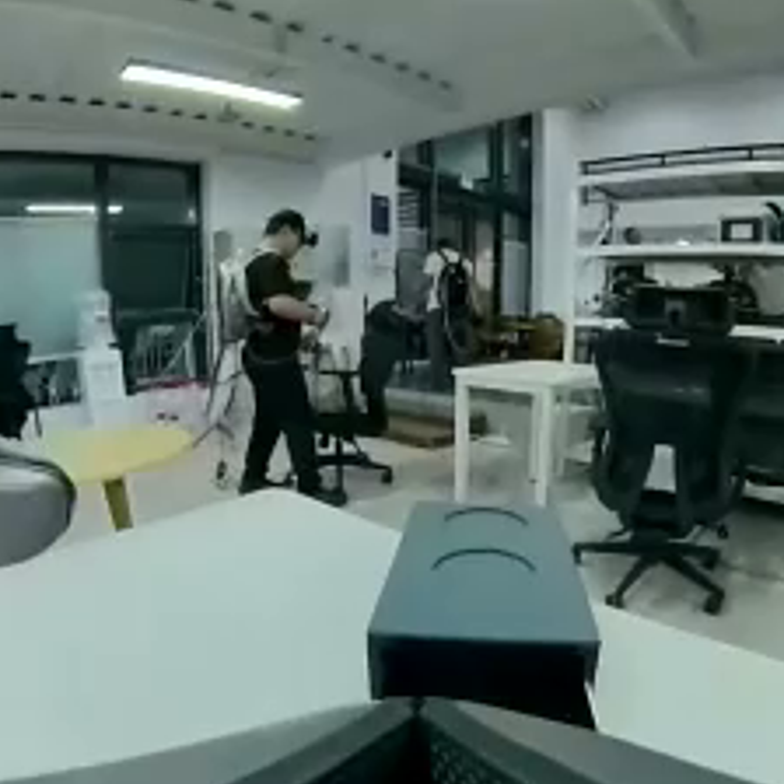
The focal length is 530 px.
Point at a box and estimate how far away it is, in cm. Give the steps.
Location: (488, 593)
Endpoints: (380, 592), (592, 621)
Size in pixels = sqrt((592 - 380)**2 + (621 - 592)**2) = 214 px
Real size ~ 15.2 cm
Distance = focal length * real size / size in pixels = 530 * 15.2 / 214 = 37.6 cm
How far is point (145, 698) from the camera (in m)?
0.363
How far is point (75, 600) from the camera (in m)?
0.487
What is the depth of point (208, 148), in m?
4.566
